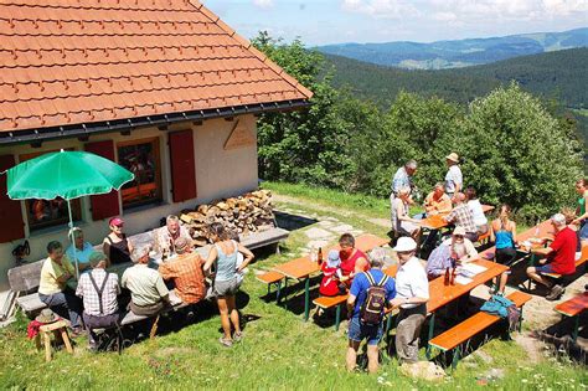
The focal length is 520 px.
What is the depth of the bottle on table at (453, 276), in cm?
703.1
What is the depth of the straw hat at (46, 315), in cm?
626.2
